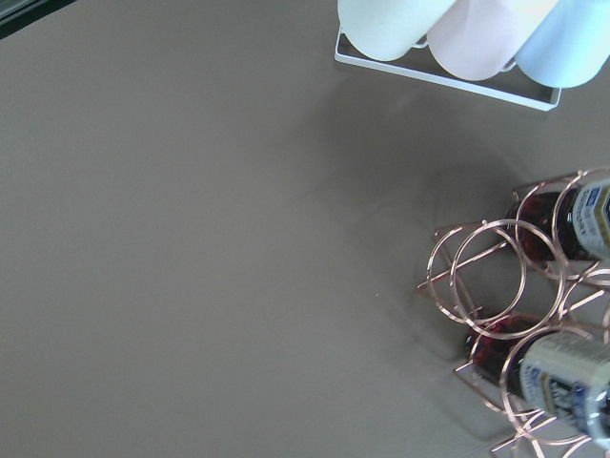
In camera coordinates, point (x=14, y=320) has a depth of 43 cm.
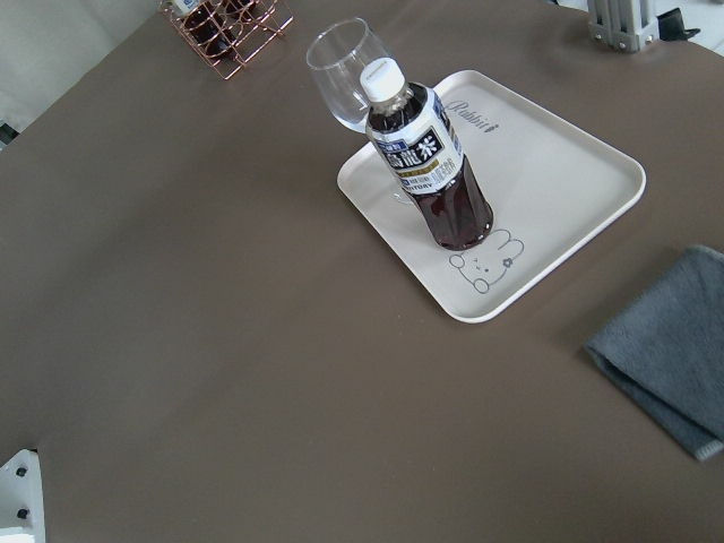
In camera coordinates, point (x=507, y=455) has a depth of 42 cm.
